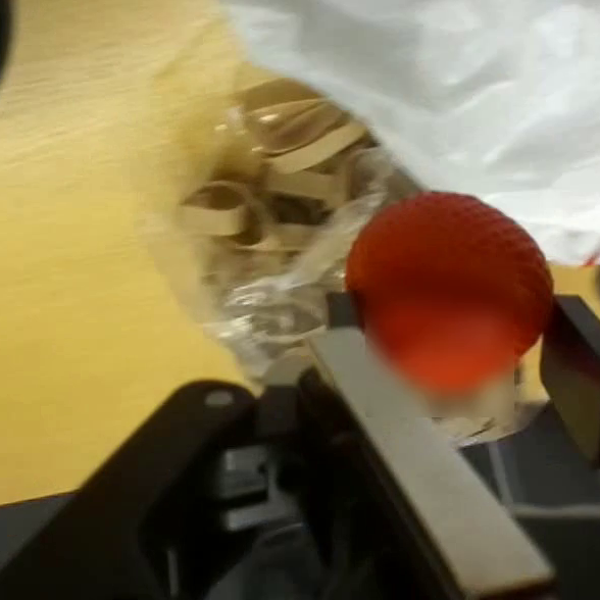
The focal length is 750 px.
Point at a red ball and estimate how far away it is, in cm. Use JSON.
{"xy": [446, 269], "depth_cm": 15.2}
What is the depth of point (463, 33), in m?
0.21
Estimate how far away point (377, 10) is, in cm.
20.8
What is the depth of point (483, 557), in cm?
7.5
